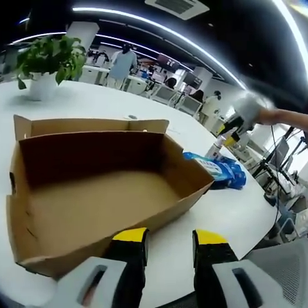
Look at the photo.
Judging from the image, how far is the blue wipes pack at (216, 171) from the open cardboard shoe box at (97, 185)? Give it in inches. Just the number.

13.0

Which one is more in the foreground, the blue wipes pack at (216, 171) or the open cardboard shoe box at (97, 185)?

open cardboard shoe box

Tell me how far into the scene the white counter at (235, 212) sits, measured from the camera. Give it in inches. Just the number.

12.3

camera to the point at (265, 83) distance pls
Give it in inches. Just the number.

100.8

